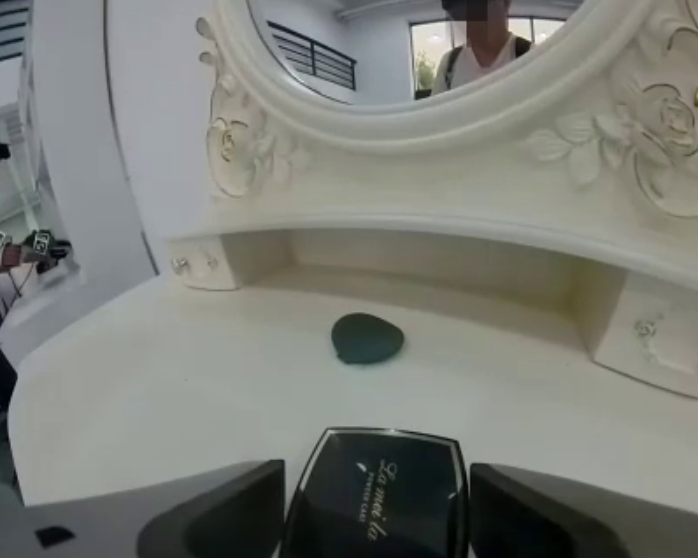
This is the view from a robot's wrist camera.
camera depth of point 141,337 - 0.263 meters
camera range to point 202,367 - 0.200 meters
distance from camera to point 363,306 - 0.263 meters
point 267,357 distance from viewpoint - 0.204 meters
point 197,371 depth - 0.196 meters
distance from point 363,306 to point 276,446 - 0.162 meters
